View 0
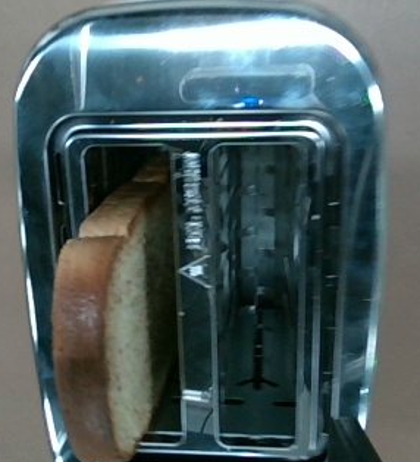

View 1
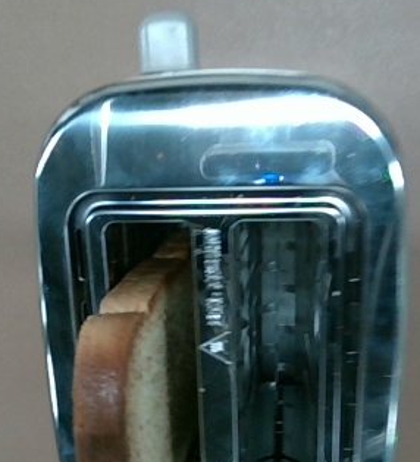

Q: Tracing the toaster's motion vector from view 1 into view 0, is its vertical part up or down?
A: up
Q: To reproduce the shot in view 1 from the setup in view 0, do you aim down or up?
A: up
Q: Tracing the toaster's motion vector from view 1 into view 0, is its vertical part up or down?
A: up
